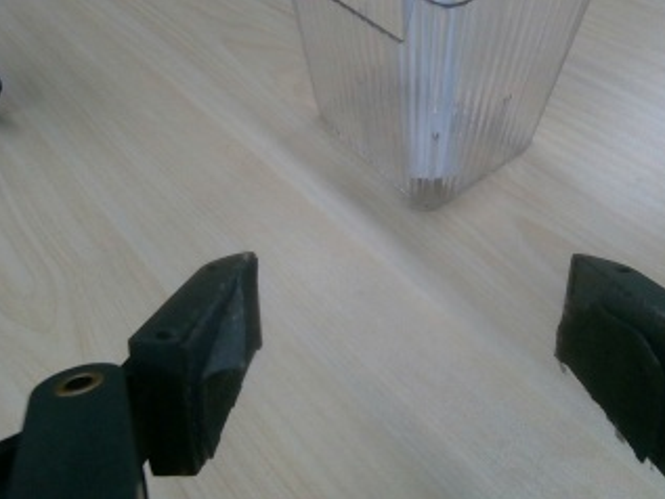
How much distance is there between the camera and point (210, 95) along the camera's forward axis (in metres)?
0.292

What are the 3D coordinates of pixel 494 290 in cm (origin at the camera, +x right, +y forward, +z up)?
(7.2, 19.8, -1.8)

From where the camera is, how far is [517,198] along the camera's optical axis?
0.735ft

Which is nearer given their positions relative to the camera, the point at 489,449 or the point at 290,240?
the point at 489,449

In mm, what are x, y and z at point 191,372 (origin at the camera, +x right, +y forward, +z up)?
(-21, 69, -18)

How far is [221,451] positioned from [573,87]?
0.895ft

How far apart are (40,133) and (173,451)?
283 mm

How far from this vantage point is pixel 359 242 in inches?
8.62

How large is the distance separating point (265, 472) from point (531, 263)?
0.142 meters

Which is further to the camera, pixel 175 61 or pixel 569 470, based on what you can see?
pixel 175 61

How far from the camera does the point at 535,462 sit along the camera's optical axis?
0.159 meters

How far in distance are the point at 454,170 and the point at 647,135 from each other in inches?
4.98

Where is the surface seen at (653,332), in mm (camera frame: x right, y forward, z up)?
(52, 70, -14)

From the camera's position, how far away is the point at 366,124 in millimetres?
222

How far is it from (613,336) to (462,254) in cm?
13.2

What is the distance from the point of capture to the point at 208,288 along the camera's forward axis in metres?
0.084

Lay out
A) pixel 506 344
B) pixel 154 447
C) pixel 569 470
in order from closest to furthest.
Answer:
pixel 154 447 < pixel 569 470 < pixel 506 344

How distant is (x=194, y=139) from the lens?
27.1 centimetres

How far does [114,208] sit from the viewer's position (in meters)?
0.247

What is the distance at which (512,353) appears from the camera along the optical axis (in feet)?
0.594

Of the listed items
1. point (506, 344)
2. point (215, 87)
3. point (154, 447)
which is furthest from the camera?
point (215, 87)

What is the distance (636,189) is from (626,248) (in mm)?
39
